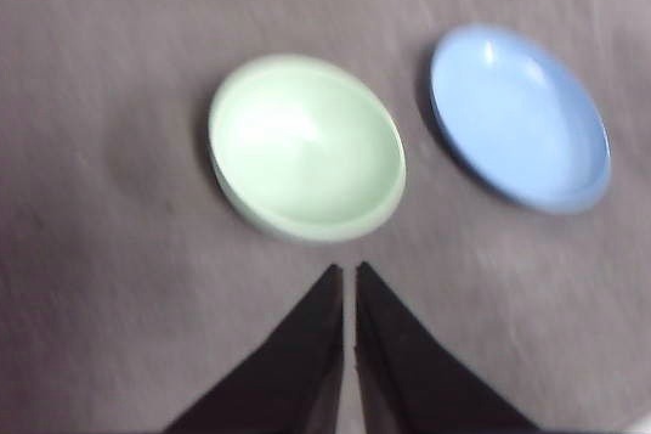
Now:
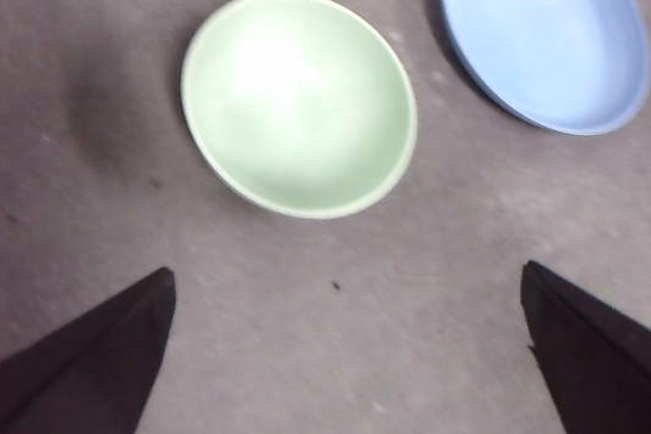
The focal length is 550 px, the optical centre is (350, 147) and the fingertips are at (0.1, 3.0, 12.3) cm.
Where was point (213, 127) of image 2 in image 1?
[231, 160]
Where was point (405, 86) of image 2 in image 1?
[397, 143]
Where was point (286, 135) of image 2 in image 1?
[291, 178]
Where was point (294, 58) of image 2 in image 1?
[304, 119]
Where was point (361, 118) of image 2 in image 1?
[357, 170]
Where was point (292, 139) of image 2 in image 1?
[297, 178]
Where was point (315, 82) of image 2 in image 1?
[320, 139]
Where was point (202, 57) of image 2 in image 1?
[227, 107]
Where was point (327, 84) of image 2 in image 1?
[330, 142]
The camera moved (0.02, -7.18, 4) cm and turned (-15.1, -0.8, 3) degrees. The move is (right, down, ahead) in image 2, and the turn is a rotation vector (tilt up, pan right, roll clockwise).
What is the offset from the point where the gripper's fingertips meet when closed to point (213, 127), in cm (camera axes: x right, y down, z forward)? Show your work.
In image 1: (231, 160)
Lens distortion: small
With the camera's turn undone = (231, 160) rotated by (15.1, 0.8, -3) degrees = (233, 19)
Parallax in y = 19 - 127 = -108 px
Pixels from centre = 19 - 147 = -128 px
Depth = (focal length · move down - pixels from centre · move ahead) / parallax = (550 · (-7.18) - (-128) · 4) / (-108) = (-3949 - (-512)) / (-108) = -3437 / (-108) = 31.8 cm
Right of the camera = (x - centre x) · depth / focal length = (213 - 350) · 31.8 / 550 = -7.9 cm
Down from the camera = (y - centre y) · depth / focal length = (127 - 147) · 31.8 / 550 = -1.2 cm
From the fingertips = (right, down, depth) - fingertips = (-7.9, -1.2, 31.8) - (0.1, 3.0, 12.3) = (-8.0, -4.2, 19.5) cm
Between the fingers? no
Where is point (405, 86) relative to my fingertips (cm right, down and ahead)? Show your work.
In image 1: (397, 143)
Lens distortion: small
With the camera's turn undone = (397, 143) rotated by (15.1, 0.8, -3) degrees = (403, -9)
Parallax in y = -9 - 86 = -95 px
Pixels from centre = -9 - 147 = -156 px
Depth = (focal length · move down - pixels from centre · move ahead) / parallax = (550 · (-7.18) - (-156) · 4) / (-95) = (-3949 - (-624)) / (-95) = -3325 / (-95) = 35.0 cm
Right of the camera = (x - centre x) · depth / focal length = (405 - 350) · 35.0 / 550 = 3.5 cm
Down from the camera = (y - centre y) · depth / focal length = (86 - 147) · 35.0 / 550 = -3.9 cm
From the fingertips = (right, down, depth) - fingertips = (3.5, -3.9, 35.0) - (0.1, 3.0, 12.3) = (3.4, -6.9, 22.7) cm
Between the fingers? no
